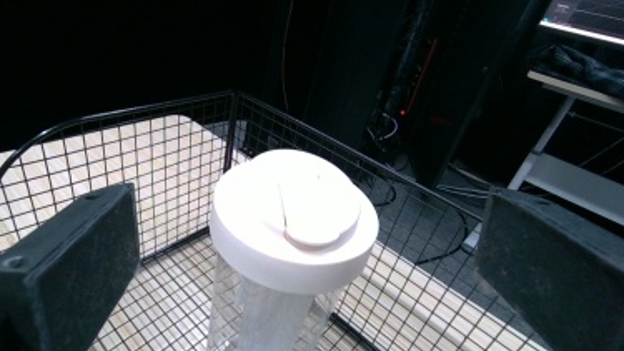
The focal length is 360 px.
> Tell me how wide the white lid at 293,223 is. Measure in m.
About 0.079 m across.
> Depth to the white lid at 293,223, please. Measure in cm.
Estimated at 15.3 cm.
